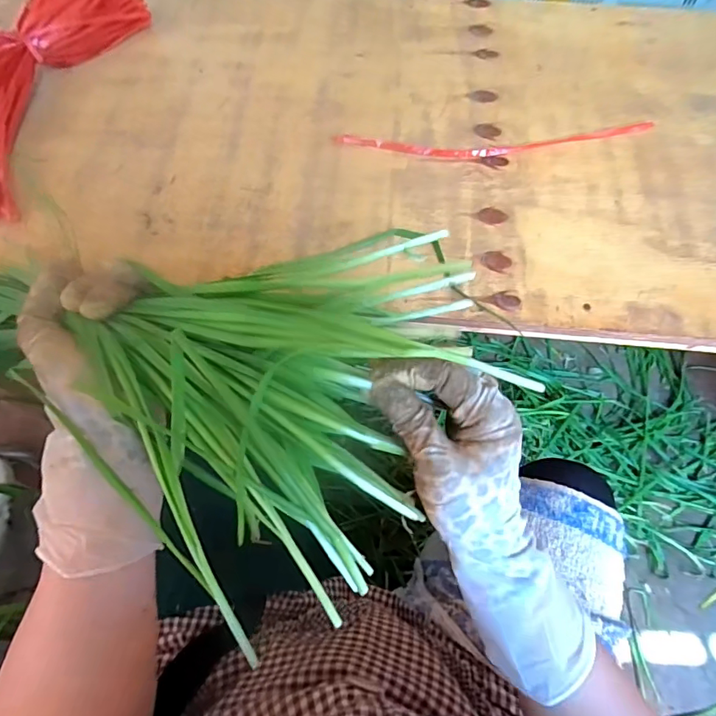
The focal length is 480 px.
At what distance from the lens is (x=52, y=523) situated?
0.864ft

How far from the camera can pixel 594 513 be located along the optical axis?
48.0 centimetres

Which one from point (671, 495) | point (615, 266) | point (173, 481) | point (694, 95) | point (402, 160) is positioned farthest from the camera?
point (671, 495)

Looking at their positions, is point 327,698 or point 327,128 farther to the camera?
point 327,128

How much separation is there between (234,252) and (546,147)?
0.33 m

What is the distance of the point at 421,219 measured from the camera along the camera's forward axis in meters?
0.44

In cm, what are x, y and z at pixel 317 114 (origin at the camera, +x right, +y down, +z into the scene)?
(-4.2, -25.0, 49.5)

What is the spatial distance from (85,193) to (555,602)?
0.49 m

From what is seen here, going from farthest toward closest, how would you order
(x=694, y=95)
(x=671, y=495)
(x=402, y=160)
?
(x=671, y=495) → (x=694, y=95) → (x=402, y=160)

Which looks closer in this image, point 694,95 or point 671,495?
point 694,95

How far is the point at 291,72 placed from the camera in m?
0.52

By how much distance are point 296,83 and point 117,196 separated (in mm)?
225

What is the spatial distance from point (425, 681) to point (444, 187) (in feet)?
1.40

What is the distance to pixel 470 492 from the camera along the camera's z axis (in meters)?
0.25

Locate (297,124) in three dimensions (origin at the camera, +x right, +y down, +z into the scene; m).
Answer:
(-0.061, -0.237, 0.487)

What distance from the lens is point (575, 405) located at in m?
1.01

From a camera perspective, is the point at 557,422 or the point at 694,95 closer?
the point at 694,95

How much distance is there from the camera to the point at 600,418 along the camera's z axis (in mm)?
999

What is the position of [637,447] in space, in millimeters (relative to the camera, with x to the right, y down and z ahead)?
(560, 180, 963)

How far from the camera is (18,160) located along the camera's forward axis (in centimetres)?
44.7

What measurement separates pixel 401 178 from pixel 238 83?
0.706 feet

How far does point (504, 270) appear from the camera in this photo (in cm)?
42.1
